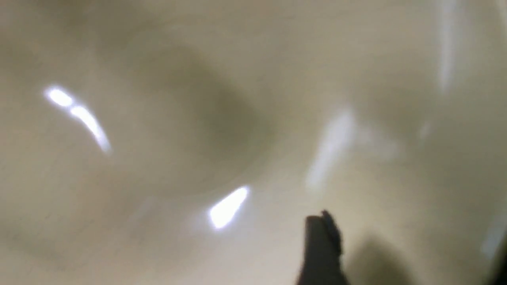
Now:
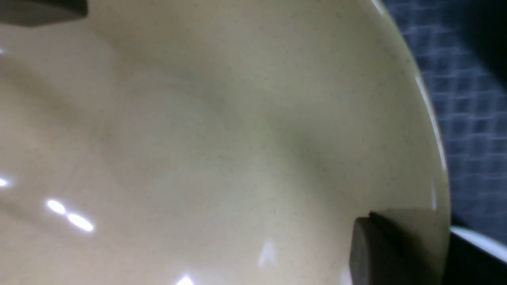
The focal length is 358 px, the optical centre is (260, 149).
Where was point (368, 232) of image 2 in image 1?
on the gripper
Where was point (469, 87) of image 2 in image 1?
out of view
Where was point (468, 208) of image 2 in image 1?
out of view
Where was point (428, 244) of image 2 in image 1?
on the gripper
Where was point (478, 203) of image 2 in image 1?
out of view
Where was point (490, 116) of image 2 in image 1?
out of view
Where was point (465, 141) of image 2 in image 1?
out of view
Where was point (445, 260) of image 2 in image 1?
on the gripper
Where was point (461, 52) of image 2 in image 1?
out of view
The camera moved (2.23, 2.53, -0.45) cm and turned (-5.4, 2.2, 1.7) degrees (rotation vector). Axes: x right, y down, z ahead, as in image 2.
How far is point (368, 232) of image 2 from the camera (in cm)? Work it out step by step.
Same point in image 1: it moves with the camera, so can't triangulate
Depth ≈ 9.8 cm
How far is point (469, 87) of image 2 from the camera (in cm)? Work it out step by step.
Same point in image 1: out of view, so can't triangulate
Depth ≈ 17.8 cm
